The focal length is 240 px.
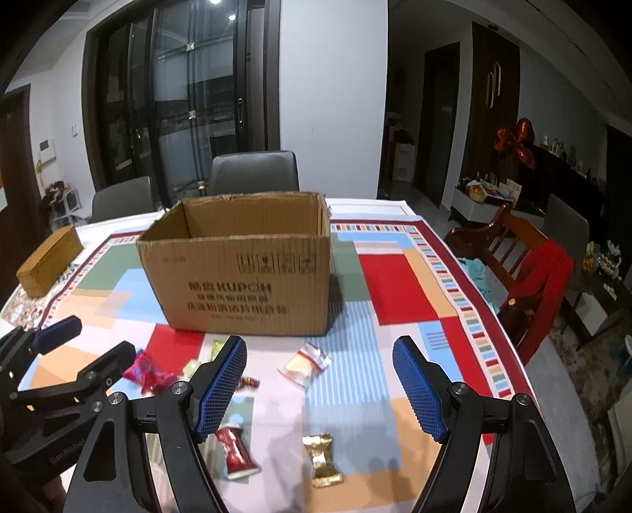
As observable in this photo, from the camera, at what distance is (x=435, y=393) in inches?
2.90

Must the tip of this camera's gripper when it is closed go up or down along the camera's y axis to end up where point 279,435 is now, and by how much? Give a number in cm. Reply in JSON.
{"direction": "down", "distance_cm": 13.7}

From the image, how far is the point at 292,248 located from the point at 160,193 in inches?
69.43

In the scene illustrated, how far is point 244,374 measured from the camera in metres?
0.273

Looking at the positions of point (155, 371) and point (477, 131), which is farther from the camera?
point (477, 131)

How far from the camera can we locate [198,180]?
1457 mm

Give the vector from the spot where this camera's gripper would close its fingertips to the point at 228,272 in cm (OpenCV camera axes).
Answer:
(-10.0, -3.6, 12.0)

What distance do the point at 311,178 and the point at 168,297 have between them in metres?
1.266

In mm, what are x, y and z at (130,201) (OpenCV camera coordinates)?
(-756, -284, 730)

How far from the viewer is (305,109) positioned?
1126 millimetres

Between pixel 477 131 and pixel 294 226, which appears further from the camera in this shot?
pixel 477 131

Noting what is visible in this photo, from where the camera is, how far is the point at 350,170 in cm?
135.9

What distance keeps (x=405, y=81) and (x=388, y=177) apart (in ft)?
5.423

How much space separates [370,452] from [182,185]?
1.829m

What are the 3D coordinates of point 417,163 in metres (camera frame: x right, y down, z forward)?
(1.387, -1.540, 3.028)

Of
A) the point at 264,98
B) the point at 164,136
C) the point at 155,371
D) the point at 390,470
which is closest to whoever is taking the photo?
the point at 390,470

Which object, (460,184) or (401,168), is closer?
(460,184)

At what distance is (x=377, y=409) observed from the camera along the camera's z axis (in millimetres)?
239

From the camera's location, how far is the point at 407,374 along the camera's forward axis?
0.323 feet

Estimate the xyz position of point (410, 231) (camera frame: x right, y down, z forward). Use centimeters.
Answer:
(22.7, -9.9, 57.1)

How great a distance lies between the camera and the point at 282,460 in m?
0.191

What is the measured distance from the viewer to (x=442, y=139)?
2325 mm

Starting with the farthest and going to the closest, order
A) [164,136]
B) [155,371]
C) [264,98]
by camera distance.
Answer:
[164,136] > [264,98] > [155,371]

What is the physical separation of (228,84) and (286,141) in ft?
1.835

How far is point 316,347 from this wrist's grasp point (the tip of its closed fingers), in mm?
193

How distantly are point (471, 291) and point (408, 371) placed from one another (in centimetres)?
38.0

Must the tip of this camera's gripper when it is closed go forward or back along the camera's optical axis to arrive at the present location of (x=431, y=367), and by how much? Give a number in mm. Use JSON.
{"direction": "back", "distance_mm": 41}
